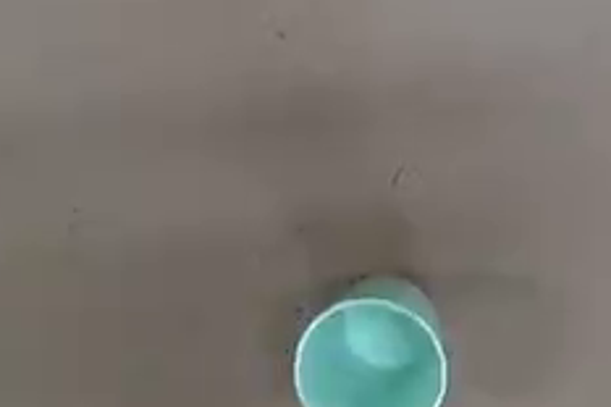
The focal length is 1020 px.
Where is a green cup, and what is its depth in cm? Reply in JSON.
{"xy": [371, 368], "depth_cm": 56.2}
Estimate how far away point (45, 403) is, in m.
0.60
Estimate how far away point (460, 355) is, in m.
0.59
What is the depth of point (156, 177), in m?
0.59
